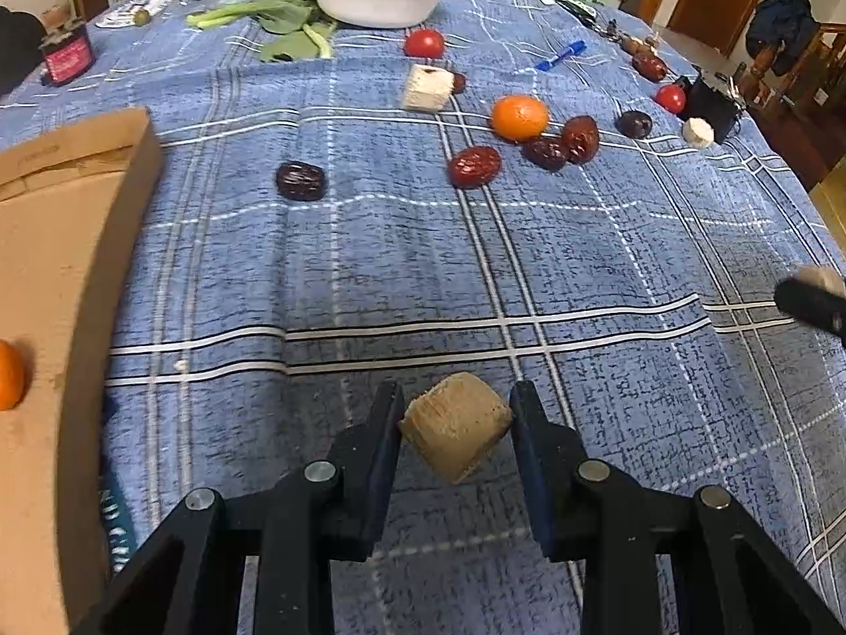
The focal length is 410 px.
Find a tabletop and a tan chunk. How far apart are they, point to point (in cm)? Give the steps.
Tabletop: pixel (592, 250), depth ≈ 20.7 cm
Tan chunk: pixel (456, 426), depth ≈ 9.7 cm
Gap across the image ≈ 8.9 cm
Depth gap = 20.7 − 9.7 = 11.0 cm
Total distance = √(gap across the image² + depth gap²) = √(8.9² + 11.0²) = 14.1 cm
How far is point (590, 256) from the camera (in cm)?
20.4
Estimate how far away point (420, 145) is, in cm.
23.0
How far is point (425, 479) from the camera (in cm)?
13.2
